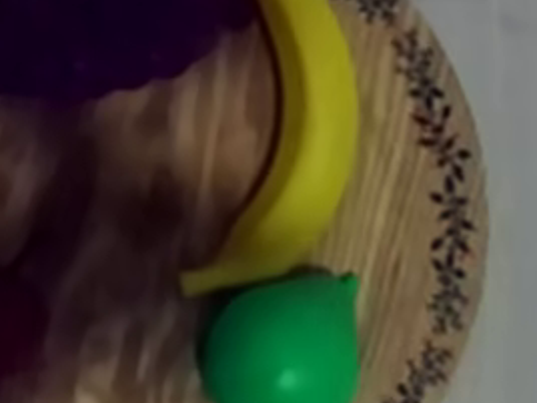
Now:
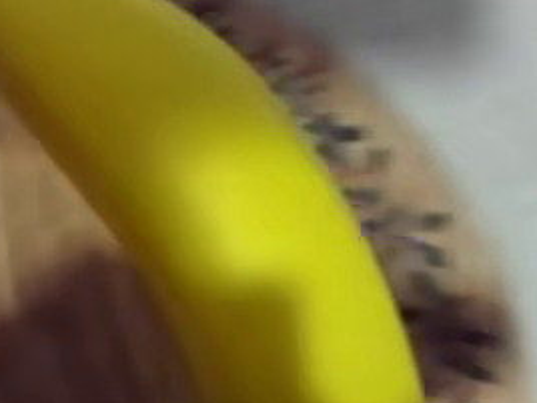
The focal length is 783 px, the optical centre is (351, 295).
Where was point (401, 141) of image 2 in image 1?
[466, 107]
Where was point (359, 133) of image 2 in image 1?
[448, 94]
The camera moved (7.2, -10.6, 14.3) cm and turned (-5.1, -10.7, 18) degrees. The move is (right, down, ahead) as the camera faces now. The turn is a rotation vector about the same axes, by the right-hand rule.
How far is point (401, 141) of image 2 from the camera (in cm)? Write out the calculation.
Same point in image 1: (466, 107)
Lens distortion: too large to triangulate
Estimated depth ≈ 20.1 cm
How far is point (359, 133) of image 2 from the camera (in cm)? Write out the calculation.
Same point in image 1: (448, 94)
Lens distortion: too large to triangulate
Estimated depth ≈ 19.9 cm
